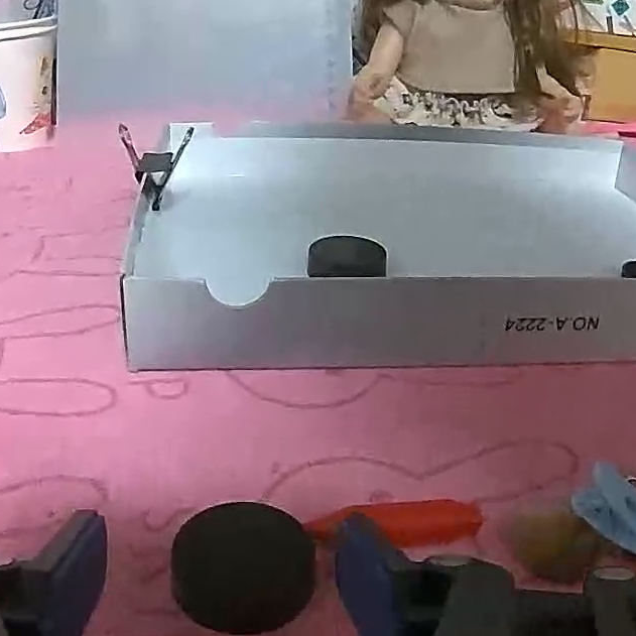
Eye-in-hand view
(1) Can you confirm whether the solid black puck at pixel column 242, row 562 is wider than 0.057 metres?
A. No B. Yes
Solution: A.
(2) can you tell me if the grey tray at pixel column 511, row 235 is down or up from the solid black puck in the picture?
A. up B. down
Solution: A.
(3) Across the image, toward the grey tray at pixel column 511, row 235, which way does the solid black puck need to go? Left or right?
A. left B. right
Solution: B.
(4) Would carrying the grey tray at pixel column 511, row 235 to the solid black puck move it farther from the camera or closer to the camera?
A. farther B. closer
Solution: B.
